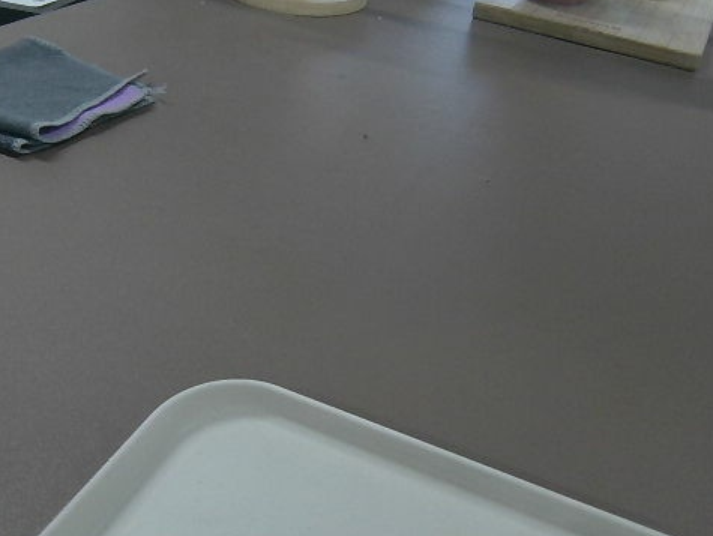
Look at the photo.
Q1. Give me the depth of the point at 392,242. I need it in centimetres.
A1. 38.9cm.

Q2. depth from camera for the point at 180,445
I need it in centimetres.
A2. 25.9cm.

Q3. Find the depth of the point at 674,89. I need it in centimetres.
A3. 63.6cm.

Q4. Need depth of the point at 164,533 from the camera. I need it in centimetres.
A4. 23.0cm.

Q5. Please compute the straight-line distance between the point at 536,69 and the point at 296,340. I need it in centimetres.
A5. 43.4cm.

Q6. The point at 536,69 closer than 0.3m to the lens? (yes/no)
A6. No.

